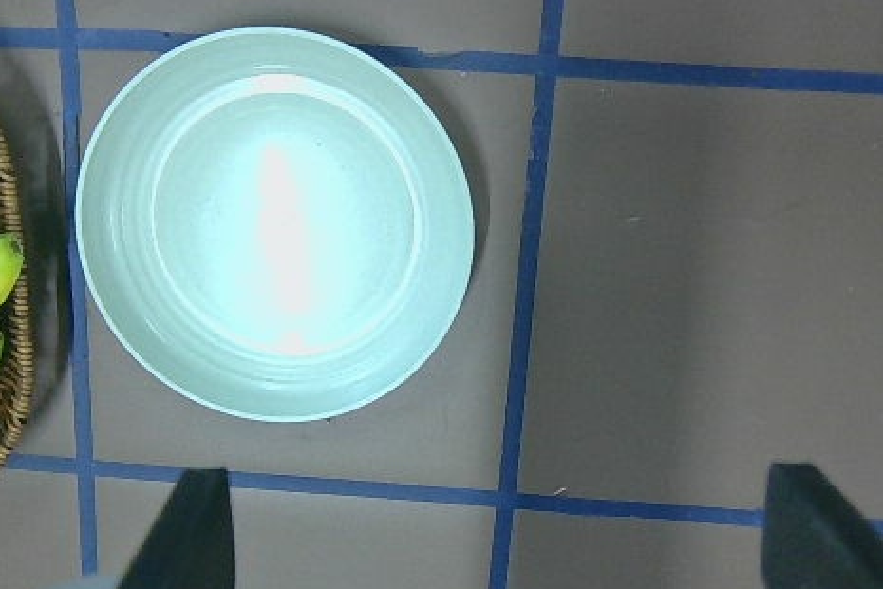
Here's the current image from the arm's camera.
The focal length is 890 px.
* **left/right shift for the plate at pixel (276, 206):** 10 centimetres to the left
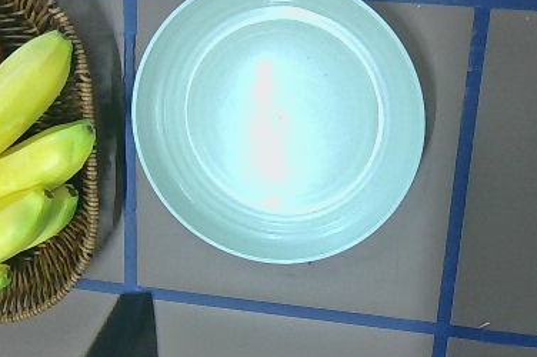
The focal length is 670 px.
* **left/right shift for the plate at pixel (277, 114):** 4 centimetres to the left
